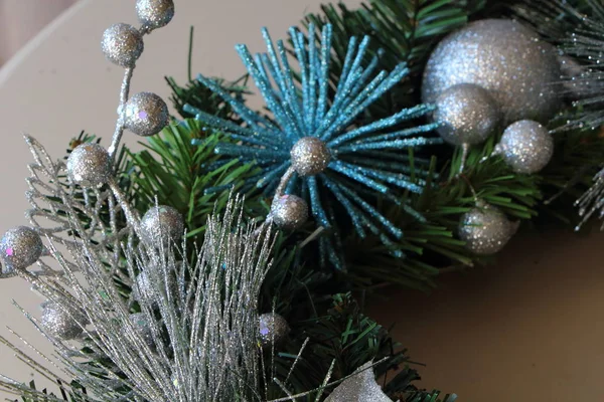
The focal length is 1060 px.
distance between point column 547, row 345 and the large silver glitter ball at column 497, row 68 - 0.131 metres
point column 423, row 302 to point column 493, row 163 straight line - 0.078 metres
camera range to the large silver glitter ball at column 497, row 68 - 0.493 metres
distance camera to point column 493, row 163 - 0.477 metres
depth reading for point column 236, row 172 - 0.443 metres
point column 547, row 345 distance to camera - 0.495 metres
point column 423, row 302 depth from viewpoint - 0.509 metres
